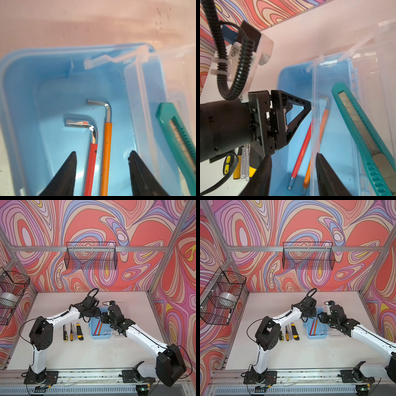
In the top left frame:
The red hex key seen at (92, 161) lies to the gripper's left.
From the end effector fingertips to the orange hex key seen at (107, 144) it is 0.077 meters.
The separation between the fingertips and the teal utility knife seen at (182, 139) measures 0.091 meters.
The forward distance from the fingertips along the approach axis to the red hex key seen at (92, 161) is 0.043 meters.
